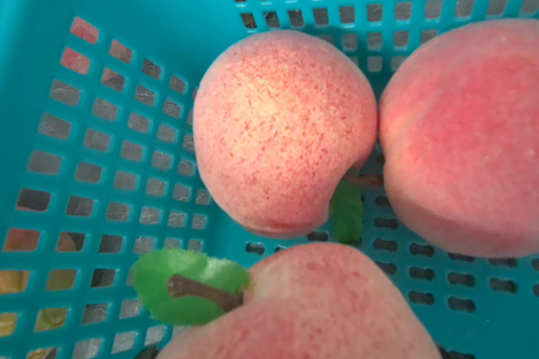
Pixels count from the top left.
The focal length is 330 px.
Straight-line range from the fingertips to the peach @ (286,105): 2.4in.
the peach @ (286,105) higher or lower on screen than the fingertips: Higher.
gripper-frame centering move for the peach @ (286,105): 0.1in to the left and 2.0in up.
